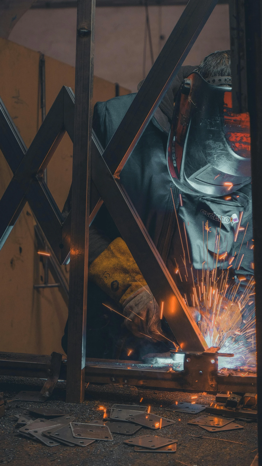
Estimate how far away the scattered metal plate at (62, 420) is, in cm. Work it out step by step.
Opposite edges: (49, 419), (74, 419)
Real span ≈ 5.6 cm
Span in pixels = 74 − 49 = 25 px
Focal length ≈ 1190 px
Depth = focal length × real span / span in pixels = 1190 × 5.6 / 25 = 266.6 cm
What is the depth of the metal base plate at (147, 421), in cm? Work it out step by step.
Opposite edges: (126, 417), (174, 423)
Real span ≈ 10.9 cm
Span in pixels = √((174 − 126)² + (423 − 417)²) = 48 px
Depth = focal length × real span / span in pixels = 1190 × 10.9 / 48 = 270.2 cm
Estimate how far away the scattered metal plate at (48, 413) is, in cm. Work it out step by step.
Opposite edges: (26, 410), (69, 414)
Real span ≈ 9.7 cm
Span in pixels = √((69 − 26)² + (414 − 410)²) = 43 px
Depth = focal length × real span / span in pixels = 1190 × 9.7 / 43 = 268.4 cm
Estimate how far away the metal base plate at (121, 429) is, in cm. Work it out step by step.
Opposite edges: (104, 424), (140, 428)
Real span ≈ 8.2 cm
Span in pixels = √((140 − 104)² + (428 − 424)²) = 36 px
Depth = focal length × real span / span in pixels = 1190 × 8.2 / 36 = 271.1 cm
